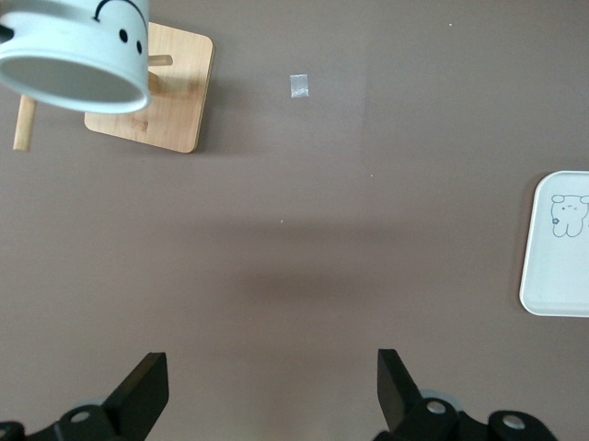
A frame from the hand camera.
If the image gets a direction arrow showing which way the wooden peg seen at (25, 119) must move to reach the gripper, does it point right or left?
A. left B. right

B.

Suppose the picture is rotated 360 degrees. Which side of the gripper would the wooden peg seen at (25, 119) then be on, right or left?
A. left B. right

A.

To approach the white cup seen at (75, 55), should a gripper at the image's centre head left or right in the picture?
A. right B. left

B.

